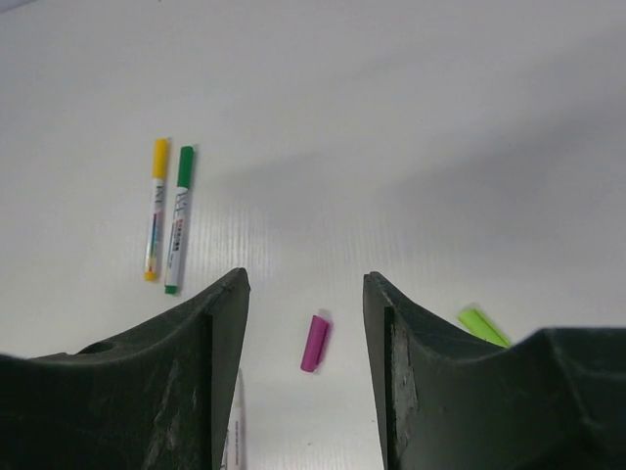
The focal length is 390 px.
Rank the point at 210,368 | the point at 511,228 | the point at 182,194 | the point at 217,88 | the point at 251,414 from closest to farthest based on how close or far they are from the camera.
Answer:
the point at 210,368 → the point at 511,228 → the point at 251,414 → the point at 182,194 → the point at 217,88

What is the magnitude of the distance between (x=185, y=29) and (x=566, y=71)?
0.375 metres

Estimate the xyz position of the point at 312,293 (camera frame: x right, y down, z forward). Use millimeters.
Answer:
(-6, 49, 307)

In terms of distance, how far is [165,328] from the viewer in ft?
0.278

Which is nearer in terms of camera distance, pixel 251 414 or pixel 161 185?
pixel 251 414

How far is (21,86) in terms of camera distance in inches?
19.07

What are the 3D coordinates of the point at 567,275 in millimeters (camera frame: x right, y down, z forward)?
(167, 29, 257)

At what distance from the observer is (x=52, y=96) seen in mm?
462

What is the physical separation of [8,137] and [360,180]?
450 mm

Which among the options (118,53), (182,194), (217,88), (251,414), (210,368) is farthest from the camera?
(118,53)

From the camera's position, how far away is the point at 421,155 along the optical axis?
0.307 m

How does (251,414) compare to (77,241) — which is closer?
(251,414)

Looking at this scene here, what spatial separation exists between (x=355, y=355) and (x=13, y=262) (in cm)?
38.9

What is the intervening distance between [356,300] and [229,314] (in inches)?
7.56

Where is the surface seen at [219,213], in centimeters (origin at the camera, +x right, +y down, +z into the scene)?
(-9.2, -1.7, 35.1)

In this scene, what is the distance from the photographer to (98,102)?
1.428 feet

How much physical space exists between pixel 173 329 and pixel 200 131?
33.3 centimetres

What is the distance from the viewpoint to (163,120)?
1.306 feet

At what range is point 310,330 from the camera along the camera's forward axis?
0.294 m

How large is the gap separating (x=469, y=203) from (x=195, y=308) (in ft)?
0.792

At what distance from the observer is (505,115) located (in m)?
0.295

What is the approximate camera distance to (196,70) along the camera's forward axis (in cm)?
40.2

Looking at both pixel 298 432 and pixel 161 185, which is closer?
pixel 298 432
